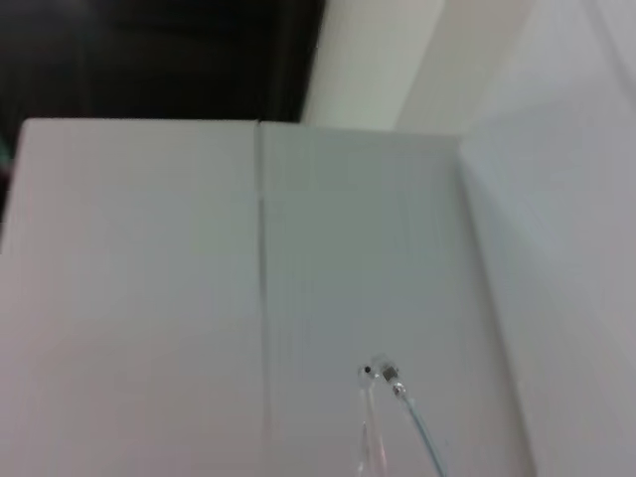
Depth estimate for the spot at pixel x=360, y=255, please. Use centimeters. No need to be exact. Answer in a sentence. The range from the camera to the spot at pixel x=360, y=255 is 94 centimeters.
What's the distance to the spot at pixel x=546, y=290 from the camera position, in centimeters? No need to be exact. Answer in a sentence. Relative to the camera, the spot at pixel x=546, y=290 sits at a depth of 78 centimeters.
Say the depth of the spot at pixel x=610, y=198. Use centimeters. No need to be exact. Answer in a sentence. From where the picture was taken, the spot at pixel x=610, y=198 is about 65 centimeters away.
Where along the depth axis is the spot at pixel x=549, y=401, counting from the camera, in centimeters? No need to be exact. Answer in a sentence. The spot at pixel x=549, y=401 sits 77 centimeters from the camera.
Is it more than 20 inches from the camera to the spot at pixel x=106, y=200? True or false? True
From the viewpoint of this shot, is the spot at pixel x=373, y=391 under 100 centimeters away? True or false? True
